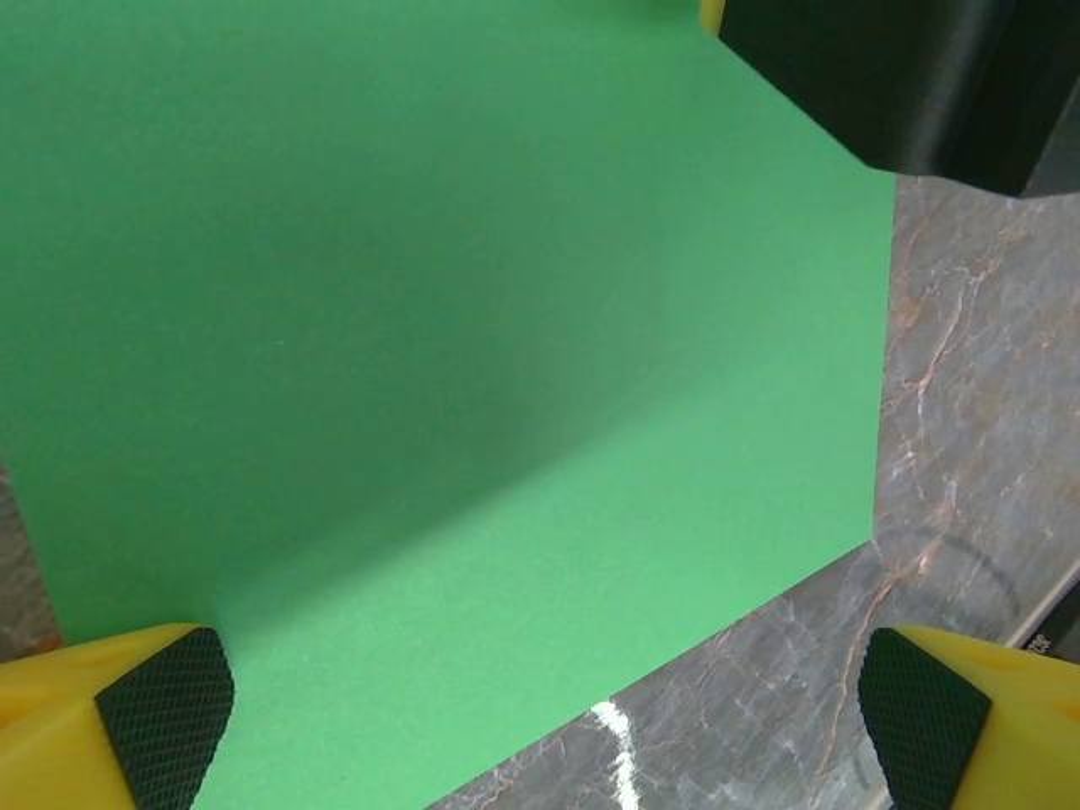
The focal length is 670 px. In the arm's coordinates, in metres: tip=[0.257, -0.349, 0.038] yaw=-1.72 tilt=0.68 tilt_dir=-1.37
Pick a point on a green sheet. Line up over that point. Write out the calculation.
Green sheet: at (441, 336)
Where the gripper would land: (447, 580)
Offset right in the picture ≈ 0.001 m
Offset up in the picture ≈ 0.043 m
Picture right, in the arm's axes = (cos(yaw), sin(yaw)) = (cos(-1.72), sin(-1.72)) = (-0.149, -0.989)
Picture up, in the arm's axes = (-sin(yaw), cos(yaw)) = (0.989, -0.149)
Move = offset right × picture right + offset up × picture up = 0.001 × (-0.149, -0.989) + 0.043 × (0.989, -0.149) = (0.042, -0.007) m
Goal = tip + move = (0.257, -0.349) + (0.042, -0.007) = (0.299, -0.356) m
Length of the move = √(0.042² + (-0.007)²) = 0.043 m
Lined up already (within 0.02 m)? 0.043 ≥ 0.02, so no
